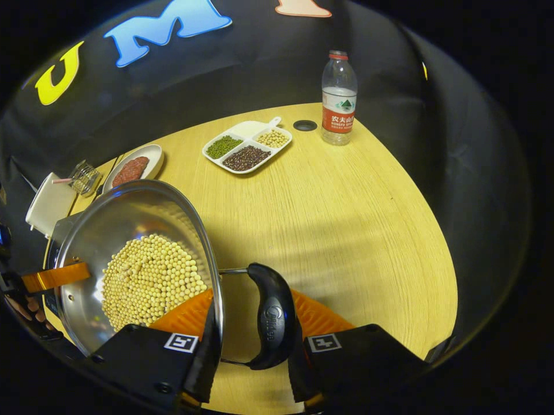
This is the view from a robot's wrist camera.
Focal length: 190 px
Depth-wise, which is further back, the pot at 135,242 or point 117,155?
Seen from the camera, of the pot at 135,242 and point 117,155 the further one is point 117,155.
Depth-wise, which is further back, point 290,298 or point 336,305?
Seen from the camera, of point 290,298 and point 336,305 the further one is point 336,305.
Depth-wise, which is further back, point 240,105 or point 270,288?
Seen from the camera, of point 240,105 and point 270,288 the further one is point 240,105.
